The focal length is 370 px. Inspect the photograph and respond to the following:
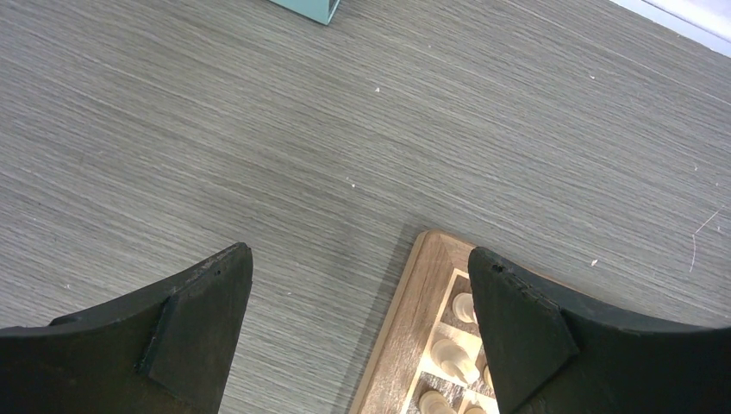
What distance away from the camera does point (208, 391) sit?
0.351 feet

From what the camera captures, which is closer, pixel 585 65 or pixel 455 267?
pixel 455 267

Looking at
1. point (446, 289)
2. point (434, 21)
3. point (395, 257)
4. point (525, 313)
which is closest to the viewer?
point (525, 313)

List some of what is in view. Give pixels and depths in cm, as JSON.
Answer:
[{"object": "table", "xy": [259, 129], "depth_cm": 25.1}]

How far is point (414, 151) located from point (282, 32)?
0.411 ft

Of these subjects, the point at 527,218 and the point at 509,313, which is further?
the point at 527,218

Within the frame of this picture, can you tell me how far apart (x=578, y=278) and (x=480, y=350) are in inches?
3.92

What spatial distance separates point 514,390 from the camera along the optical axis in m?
0.104

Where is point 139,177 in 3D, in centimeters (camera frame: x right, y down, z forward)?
(-14.5, -2.1, 23.7)

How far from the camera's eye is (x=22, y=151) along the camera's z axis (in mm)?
231

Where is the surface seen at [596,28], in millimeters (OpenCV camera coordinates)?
(184, -145, 293)

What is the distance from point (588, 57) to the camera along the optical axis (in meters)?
0.289

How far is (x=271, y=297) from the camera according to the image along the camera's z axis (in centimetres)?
23.9

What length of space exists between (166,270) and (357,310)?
12.3 centimetres

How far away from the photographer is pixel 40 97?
23.6cm

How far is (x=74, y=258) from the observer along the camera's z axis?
0.743ft

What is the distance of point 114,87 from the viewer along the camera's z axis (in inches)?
9.55

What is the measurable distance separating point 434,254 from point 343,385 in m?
0.103
